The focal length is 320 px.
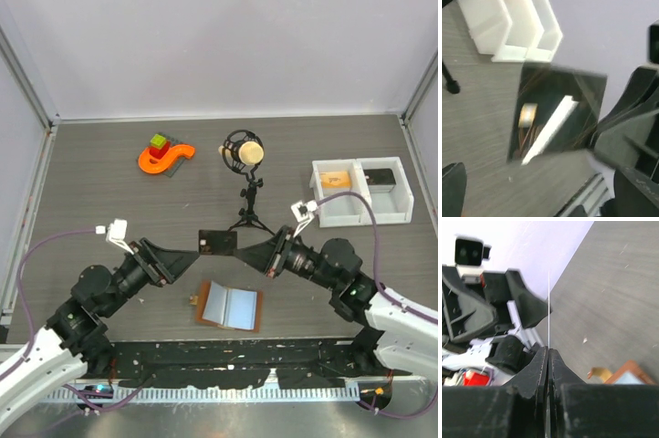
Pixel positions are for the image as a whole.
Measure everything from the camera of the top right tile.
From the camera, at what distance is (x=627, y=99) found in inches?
11.01

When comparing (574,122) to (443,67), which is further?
(443,67)

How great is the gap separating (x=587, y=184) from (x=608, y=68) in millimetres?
290

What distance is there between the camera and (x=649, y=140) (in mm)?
274

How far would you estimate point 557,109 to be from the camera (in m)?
0.201

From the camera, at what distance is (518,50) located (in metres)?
0.577

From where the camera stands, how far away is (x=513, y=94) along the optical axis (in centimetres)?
59.5

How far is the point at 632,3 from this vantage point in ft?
2.543

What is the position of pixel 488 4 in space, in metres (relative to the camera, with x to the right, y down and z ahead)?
(-0.098, -0.163, 0.514)

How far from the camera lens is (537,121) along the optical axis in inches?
7.50

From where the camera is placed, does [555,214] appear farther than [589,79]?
Yes

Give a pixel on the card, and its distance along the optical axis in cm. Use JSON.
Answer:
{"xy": [556, 111], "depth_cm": 20.0}

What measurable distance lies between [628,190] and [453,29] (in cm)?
44.4

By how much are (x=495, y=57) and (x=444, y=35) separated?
8.7 centimetres

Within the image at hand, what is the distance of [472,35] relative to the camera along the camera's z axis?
0.537 metres

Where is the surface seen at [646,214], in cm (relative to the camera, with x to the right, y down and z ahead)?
(3.1, 3.5, 10.3)

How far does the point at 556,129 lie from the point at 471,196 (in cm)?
24.0

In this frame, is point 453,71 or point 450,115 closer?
point 450,115
